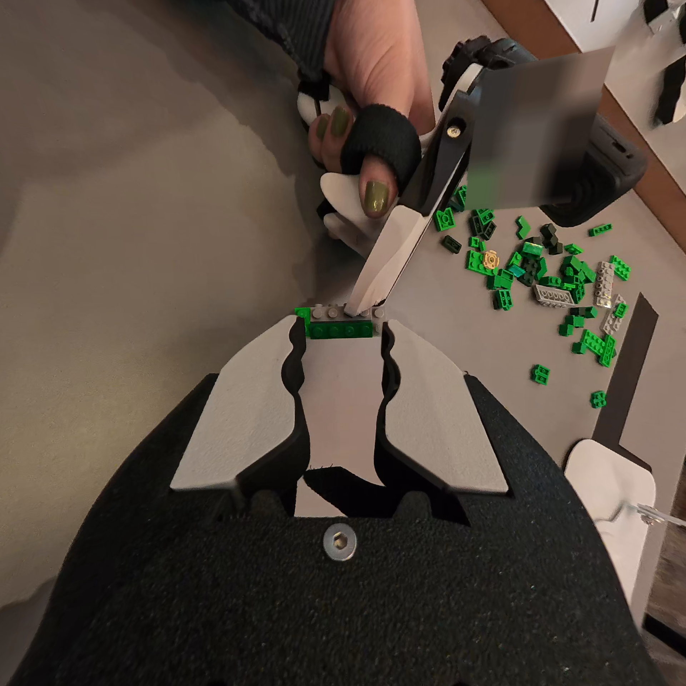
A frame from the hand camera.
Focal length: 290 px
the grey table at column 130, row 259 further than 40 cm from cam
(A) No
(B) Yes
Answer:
A
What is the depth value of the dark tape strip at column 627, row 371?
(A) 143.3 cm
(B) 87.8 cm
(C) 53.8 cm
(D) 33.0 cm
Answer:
D
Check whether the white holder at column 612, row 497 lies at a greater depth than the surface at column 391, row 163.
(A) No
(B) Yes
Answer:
B
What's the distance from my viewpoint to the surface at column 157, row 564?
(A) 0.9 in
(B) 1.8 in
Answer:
B
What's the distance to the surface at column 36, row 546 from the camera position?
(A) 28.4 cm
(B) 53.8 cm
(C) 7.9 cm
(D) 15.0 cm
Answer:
D
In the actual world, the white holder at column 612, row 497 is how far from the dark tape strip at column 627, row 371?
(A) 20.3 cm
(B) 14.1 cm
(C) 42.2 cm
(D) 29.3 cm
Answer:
B
